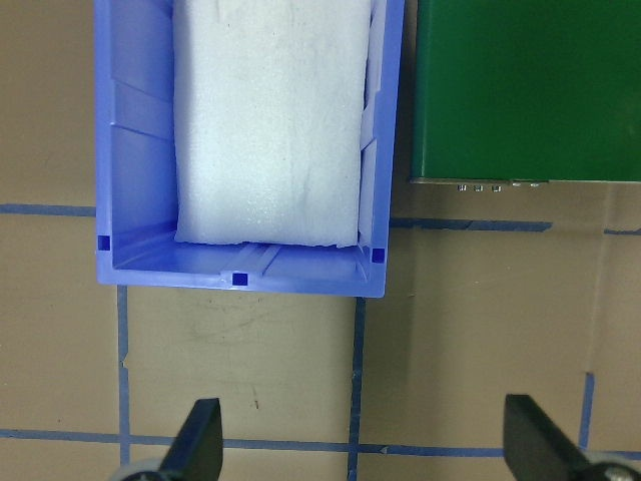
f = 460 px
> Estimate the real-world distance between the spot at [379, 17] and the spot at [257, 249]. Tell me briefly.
21.1 centimetres
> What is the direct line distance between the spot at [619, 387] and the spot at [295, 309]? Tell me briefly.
approx 34.3 centimetres
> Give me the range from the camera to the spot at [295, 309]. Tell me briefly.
Maybe 46.8 centimetres.
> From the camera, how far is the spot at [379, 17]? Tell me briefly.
Close to 33.8 centimetres.
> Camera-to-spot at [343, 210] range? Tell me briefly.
Roughly 42.2 centimetres.
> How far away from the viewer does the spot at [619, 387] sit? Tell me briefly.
Roughly 47.8 centimetres from the viewpoint.
